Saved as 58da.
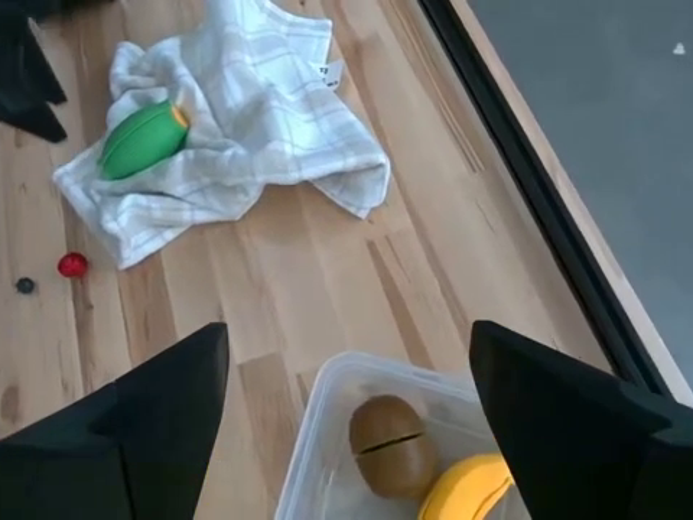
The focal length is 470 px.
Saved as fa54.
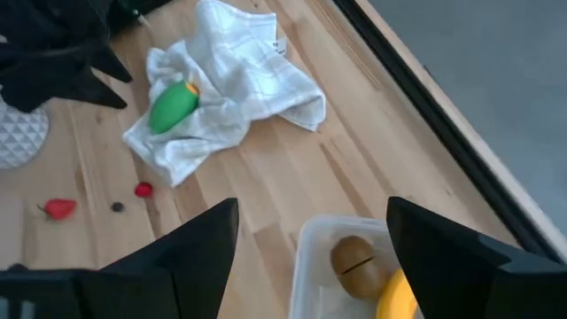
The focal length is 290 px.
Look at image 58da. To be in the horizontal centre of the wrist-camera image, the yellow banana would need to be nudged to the left.
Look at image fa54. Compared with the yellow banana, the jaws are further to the left in the image.
